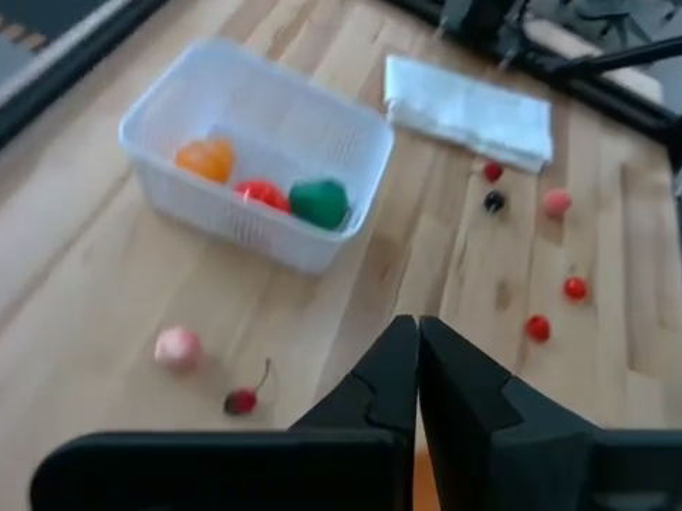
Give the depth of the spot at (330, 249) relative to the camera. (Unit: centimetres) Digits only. 36.7
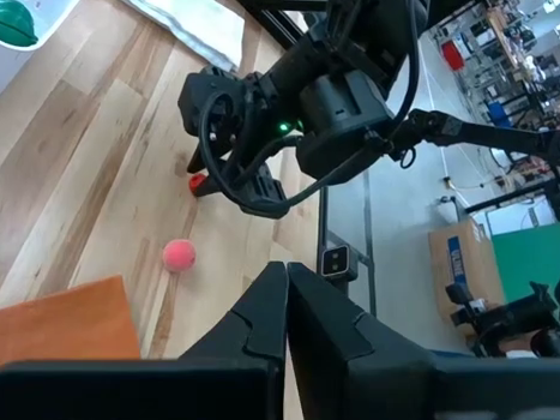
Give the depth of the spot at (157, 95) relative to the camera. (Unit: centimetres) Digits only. 46.0
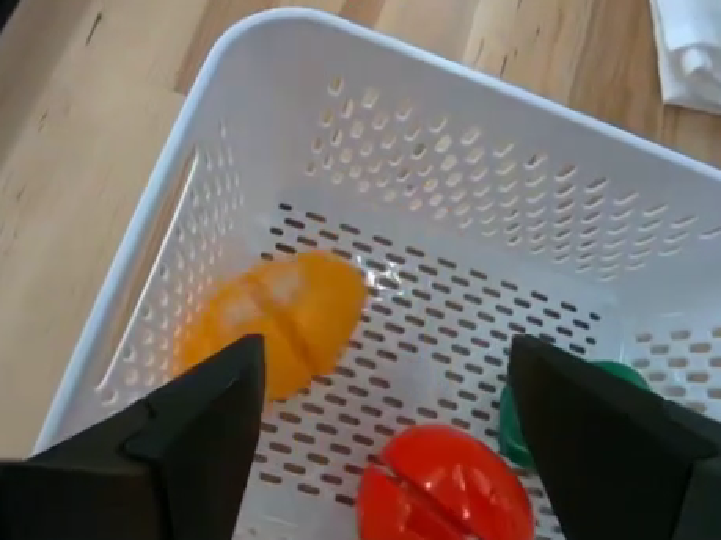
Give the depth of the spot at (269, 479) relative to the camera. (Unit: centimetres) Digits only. 18.3
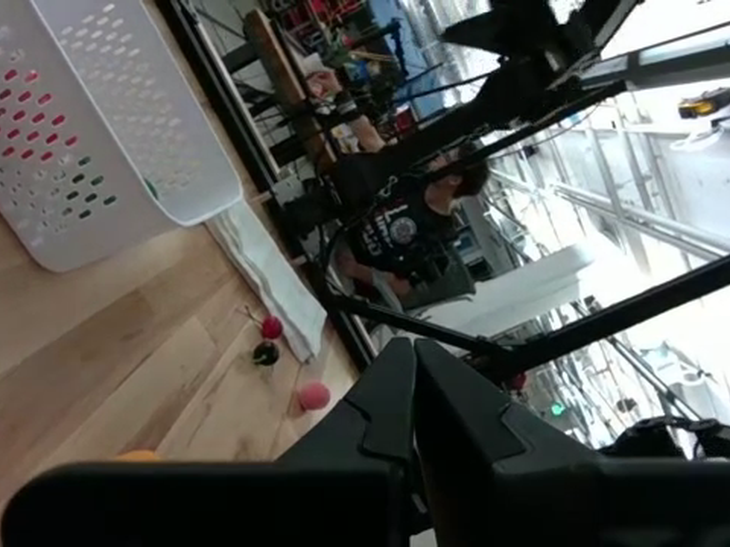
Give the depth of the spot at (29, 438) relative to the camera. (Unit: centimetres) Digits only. 22.5
